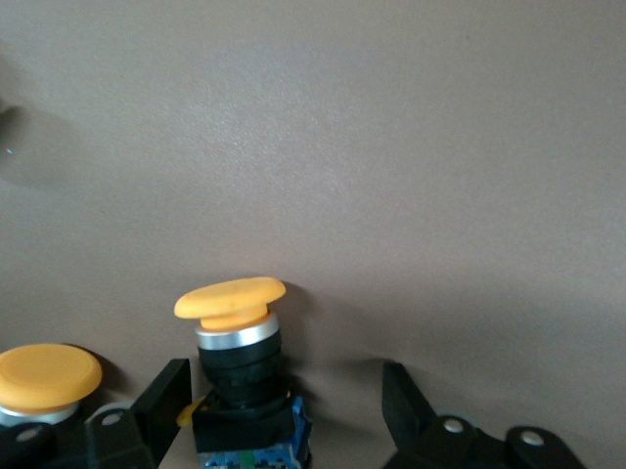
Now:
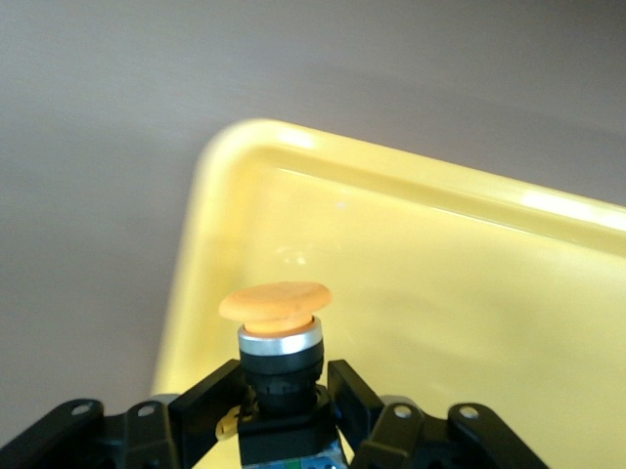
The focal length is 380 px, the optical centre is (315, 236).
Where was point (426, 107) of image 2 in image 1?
out of view
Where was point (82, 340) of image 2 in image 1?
out of view
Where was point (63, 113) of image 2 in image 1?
[559, 94]
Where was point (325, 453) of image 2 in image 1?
moved
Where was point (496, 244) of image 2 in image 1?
out of view
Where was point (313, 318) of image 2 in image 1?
moved
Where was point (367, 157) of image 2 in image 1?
out of view
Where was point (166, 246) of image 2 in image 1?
out of view
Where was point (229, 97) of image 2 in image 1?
out of view
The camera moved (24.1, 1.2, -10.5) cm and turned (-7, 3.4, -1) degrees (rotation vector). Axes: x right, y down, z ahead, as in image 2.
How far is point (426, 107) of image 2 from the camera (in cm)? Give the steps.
In image 1: out of view, so can't triangulate
Estimated depth: about 21.6 cm
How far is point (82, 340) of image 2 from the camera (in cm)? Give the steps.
In image 1: out of view, so can't triangulate
Estimated depth: about 25.7 cm
